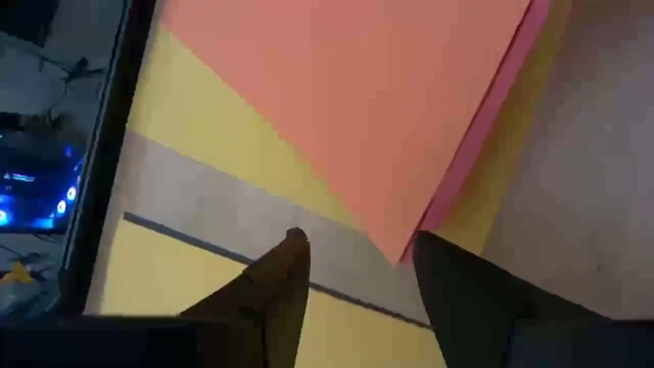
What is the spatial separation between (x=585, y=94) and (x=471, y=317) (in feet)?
0.357

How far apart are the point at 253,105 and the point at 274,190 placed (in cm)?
6.3

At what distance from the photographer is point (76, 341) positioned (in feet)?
0.112

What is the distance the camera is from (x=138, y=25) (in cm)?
31.3

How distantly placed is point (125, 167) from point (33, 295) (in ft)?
0.445

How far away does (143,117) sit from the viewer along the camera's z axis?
0.298 m

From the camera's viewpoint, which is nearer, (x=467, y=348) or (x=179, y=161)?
(x=467, y=348)

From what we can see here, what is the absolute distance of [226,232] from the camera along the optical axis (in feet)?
0.711

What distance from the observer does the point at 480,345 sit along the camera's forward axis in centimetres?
6.8

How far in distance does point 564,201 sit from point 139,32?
1.199 ft

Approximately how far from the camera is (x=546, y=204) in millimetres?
127

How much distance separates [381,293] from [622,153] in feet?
0.355

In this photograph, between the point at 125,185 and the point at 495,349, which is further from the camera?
the point at 125,185

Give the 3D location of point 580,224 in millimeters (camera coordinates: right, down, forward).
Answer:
(92, 14, 120)

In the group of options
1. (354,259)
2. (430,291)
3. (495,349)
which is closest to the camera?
(495,349)

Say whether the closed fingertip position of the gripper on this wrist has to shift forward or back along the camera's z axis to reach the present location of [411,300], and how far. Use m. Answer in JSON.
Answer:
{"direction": "forward", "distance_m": 0.037}

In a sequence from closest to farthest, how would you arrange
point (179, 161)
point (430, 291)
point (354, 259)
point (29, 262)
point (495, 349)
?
point (495, 349)
point (430, 291)
point (354, 259)
point (179, 161)
point (29, 262)

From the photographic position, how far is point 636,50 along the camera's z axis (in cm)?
12.1

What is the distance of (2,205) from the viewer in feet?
4.798

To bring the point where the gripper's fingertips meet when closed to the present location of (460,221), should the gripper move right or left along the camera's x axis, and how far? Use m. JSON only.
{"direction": "right", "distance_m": 0.046}

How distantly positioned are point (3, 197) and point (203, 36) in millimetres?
1815

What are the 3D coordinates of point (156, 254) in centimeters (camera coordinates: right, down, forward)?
(-13.2, 5.1, 25.2)

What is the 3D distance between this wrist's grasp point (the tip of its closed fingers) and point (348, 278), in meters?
0.060

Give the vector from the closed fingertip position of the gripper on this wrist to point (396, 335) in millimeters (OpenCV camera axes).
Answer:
(20, 47, 37)

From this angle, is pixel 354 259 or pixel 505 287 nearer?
pixel 505 287

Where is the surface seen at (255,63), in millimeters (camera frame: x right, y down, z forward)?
(-50, -83, 222)

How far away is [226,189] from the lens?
0.735 feet
